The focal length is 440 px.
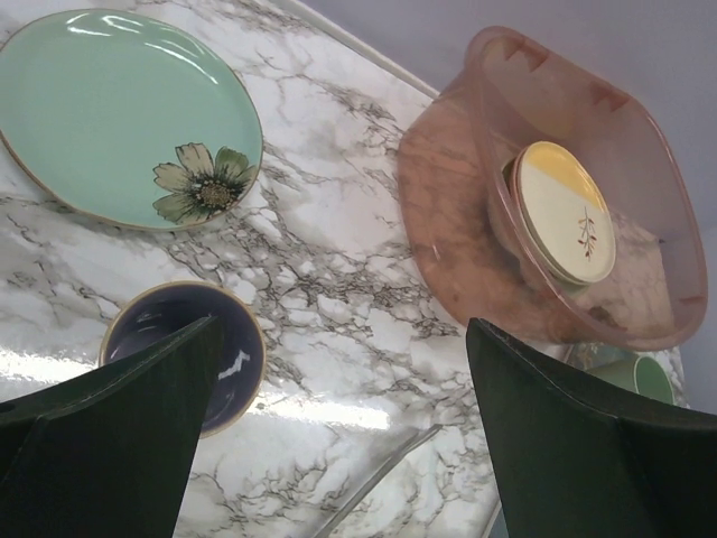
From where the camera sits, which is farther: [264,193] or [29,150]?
[264,193]

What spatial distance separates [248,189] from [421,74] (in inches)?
13.79

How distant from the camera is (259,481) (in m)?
0.35

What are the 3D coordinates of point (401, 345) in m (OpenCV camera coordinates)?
(0.042, 0.075, 0.459)

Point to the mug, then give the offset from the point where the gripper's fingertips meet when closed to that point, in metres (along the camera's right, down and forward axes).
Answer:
[234,376], offset (-0.071, 0.043, 0.118)

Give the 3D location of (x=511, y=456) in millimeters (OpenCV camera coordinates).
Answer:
(37, 45, 108)

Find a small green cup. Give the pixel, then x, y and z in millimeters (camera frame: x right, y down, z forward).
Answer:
(644, 379), at (339, 126, 519)

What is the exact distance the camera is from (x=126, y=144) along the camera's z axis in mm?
355

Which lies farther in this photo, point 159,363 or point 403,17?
point 403,17

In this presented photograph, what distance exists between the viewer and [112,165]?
344mm

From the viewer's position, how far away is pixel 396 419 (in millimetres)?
430

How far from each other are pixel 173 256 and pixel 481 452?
0.37 m

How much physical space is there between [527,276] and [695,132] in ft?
1.62

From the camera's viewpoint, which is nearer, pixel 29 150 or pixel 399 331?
pixel 29 150

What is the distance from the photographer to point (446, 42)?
1.824 ft

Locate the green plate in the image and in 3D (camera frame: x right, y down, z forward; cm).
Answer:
(123, 112), at (-19.8, -13.4, 36.1)

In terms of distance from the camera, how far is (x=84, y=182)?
32.7cm

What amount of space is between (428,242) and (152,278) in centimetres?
27.0

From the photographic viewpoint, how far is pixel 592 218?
640 millimetres

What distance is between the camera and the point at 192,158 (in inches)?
15.07
